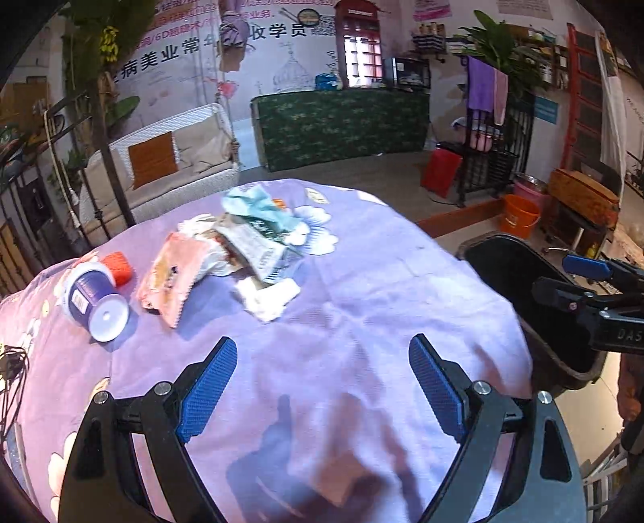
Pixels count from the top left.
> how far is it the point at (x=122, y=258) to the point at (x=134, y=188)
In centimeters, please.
150.2 cm
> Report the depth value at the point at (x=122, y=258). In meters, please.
0.288 m
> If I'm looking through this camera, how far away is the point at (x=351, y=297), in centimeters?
23.6 cm
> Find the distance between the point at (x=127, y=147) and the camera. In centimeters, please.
118.9 cm
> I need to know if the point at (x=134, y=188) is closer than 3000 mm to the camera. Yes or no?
Yes
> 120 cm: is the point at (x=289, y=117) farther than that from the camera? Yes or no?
Yes
